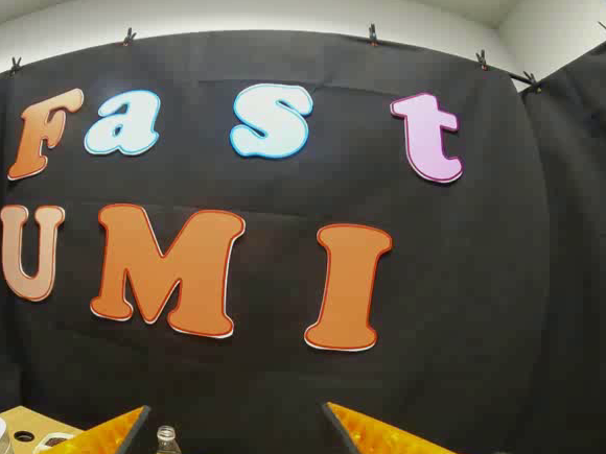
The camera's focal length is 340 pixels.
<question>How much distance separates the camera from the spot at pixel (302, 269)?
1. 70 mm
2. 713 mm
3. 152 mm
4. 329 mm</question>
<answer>2</answer>
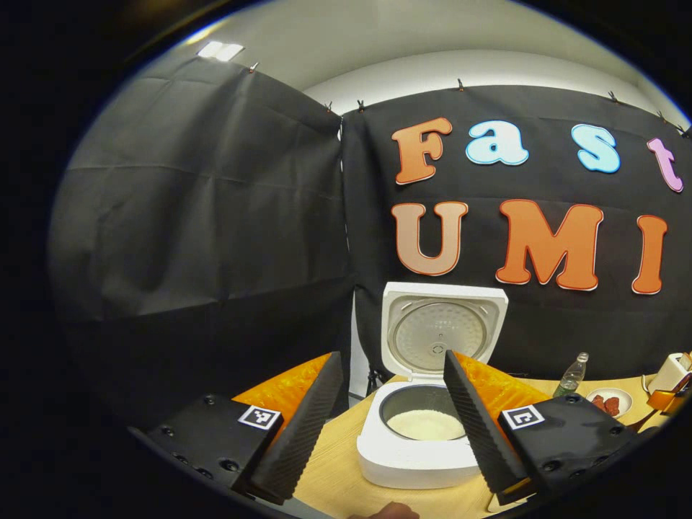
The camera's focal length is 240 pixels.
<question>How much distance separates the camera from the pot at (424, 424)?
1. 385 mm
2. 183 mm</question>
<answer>1</answer>
